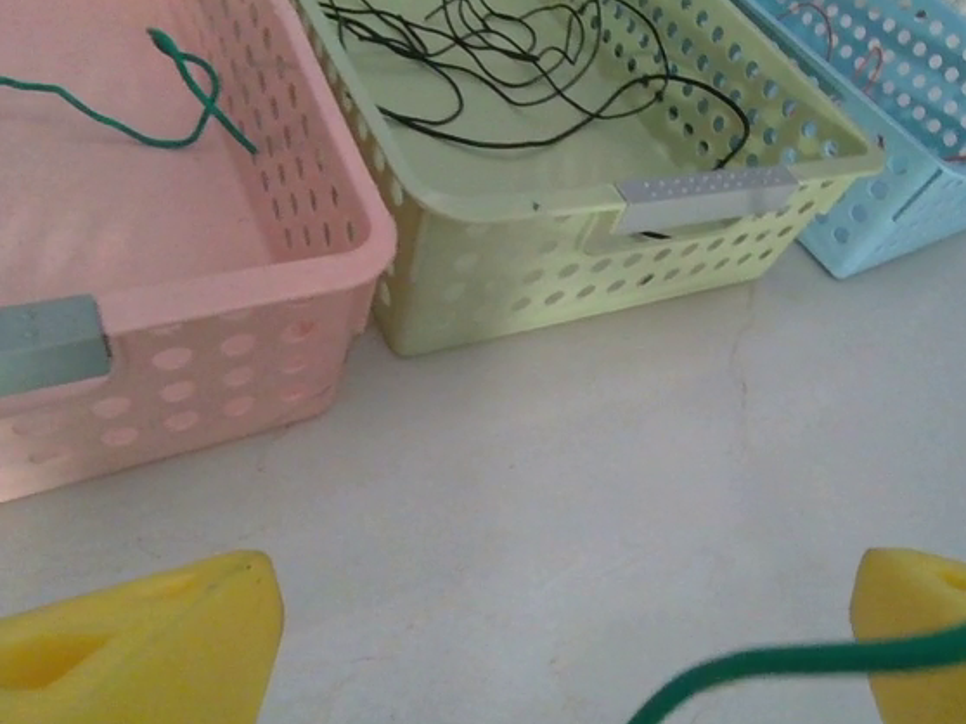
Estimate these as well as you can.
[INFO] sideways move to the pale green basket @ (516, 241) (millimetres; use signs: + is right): -14
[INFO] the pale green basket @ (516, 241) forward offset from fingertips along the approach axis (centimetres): 12
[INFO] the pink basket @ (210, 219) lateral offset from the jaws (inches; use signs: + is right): -5
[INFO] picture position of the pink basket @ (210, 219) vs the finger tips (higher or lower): higher
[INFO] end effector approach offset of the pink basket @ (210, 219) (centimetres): 17
